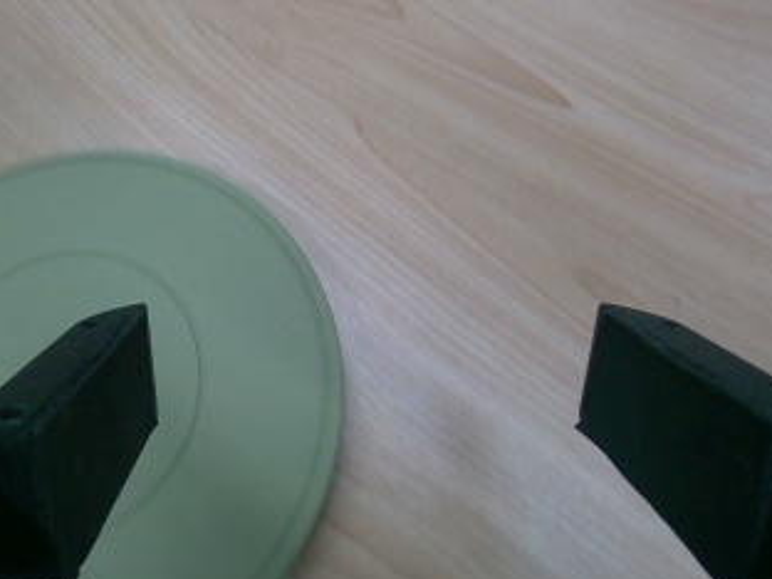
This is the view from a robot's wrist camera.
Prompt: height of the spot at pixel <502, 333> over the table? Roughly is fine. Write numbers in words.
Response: zero millimetres

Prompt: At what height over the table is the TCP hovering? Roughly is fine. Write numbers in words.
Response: fifty-three millimetres

